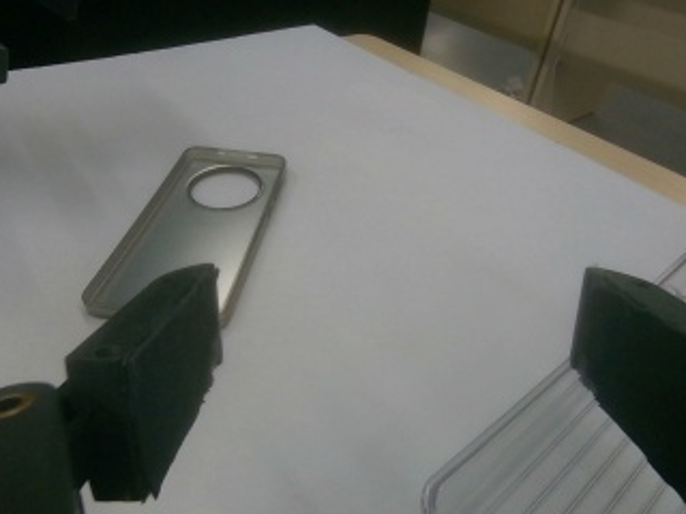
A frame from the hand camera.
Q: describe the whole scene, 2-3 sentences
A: A translucent greyish phone case lies on a white tabletop, with a clear ridged plastic item partly in view at the lower right. Dark gripper fingers come in from both sides. The table has a light wood-coloured edge, and the background beyond it is dim.
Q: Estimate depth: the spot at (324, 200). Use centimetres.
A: ~34.0 cm
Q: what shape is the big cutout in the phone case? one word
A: Round
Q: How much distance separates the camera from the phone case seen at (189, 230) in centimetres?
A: ~30.6 cm
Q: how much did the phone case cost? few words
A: Can't tell from the photo
